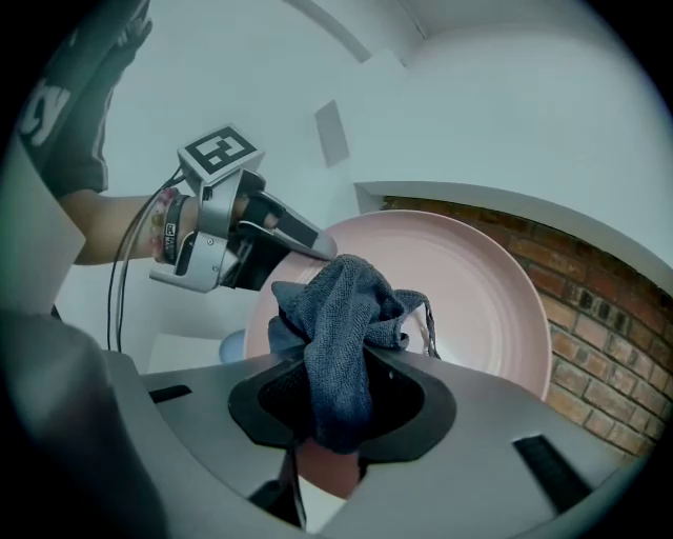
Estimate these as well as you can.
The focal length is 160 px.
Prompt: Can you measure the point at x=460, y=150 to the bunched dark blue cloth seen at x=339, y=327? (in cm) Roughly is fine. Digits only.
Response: 45

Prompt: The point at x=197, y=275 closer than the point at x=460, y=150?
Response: Yes

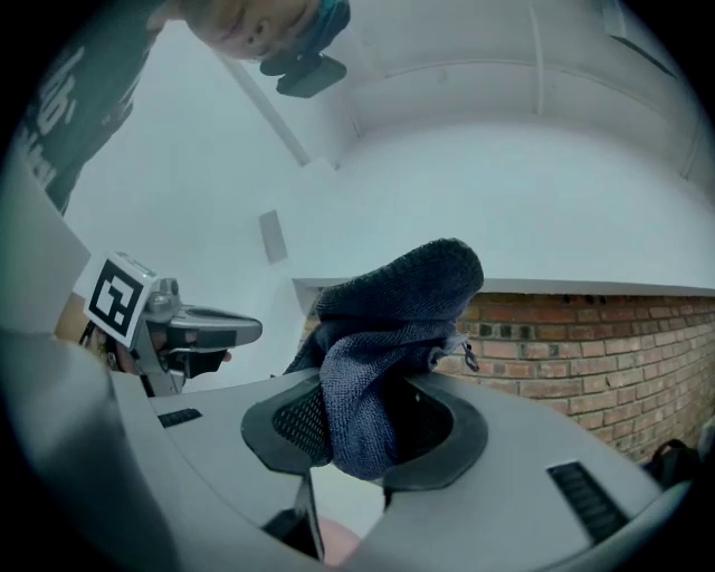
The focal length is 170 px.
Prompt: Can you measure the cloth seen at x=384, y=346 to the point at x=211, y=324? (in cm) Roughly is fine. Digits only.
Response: 17

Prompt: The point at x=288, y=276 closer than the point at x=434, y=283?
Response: No

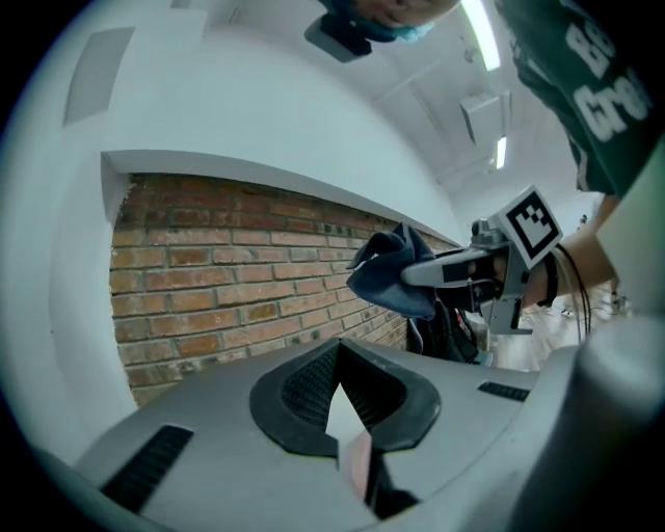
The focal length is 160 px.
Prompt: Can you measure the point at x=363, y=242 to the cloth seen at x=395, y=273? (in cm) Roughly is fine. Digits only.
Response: 66

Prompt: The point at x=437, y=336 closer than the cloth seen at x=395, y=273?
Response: No

